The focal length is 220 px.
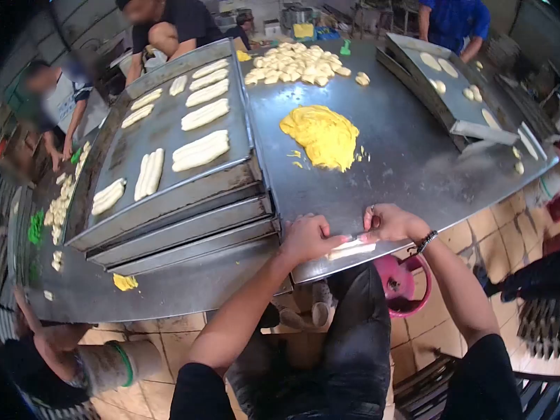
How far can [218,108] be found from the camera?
36.5 cm

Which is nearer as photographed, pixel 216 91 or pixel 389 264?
pixel 216 91

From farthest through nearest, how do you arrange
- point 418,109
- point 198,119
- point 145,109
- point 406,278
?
point 406,278 > point 418,109 > point 145,109 > point 198,119

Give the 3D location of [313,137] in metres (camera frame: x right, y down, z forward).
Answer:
(0.082, -0.179, 0.504)

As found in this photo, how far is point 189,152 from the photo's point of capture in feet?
1.025

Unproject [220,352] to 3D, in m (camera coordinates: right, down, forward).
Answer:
(-0.083, 0.187, 0.231)

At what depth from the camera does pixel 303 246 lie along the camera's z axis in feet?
1.118

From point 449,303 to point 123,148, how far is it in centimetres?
74.4

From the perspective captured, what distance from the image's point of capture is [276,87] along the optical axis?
64.0cm

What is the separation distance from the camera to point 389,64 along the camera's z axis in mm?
650

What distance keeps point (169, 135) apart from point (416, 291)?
40.45 inches

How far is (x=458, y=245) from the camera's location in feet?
3.710

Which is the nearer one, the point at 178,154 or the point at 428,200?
the point at 178,154

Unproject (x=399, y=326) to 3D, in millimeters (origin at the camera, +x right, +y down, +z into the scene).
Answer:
(710, 704, 1003)

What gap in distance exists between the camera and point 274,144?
53.1 centimetres

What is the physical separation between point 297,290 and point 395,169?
0.904 m

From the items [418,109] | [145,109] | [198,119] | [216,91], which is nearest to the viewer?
[198,119]

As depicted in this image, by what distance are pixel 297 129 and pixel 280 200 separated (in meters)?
0.207

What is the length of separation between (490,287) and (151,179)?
6.367ft

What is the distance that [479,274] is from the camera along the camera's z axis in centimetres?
98.3

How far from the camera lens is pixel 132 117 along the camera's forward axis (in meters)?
0.472

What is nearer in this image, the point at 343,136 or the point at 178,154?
the point at 178,154

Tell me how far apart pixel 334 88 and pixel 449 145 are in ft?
1.394
